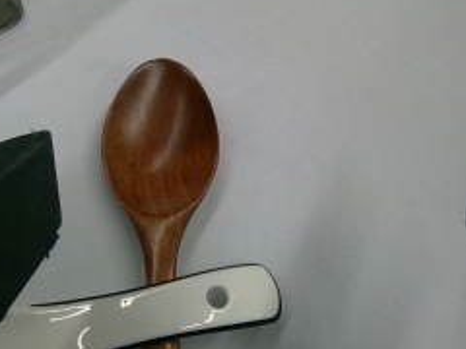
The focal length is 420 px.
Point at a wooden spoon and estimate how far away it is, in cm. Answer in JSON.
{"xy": [160, 138], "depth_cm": 15.4}
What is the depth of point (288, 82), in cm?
19.8
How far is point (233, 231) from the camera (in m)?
0.148
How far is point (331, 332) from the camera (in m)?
0.130
